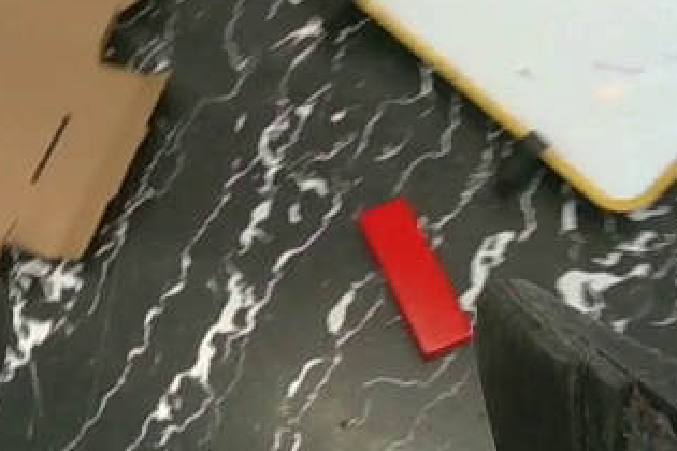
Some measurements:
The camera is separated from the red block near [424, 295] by 45.1 cm.
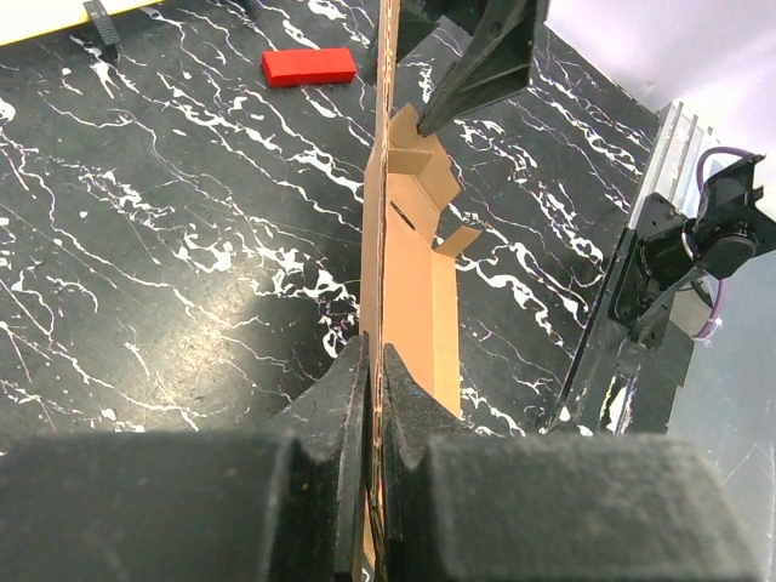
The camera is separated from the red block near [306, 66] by 44.1 cm.
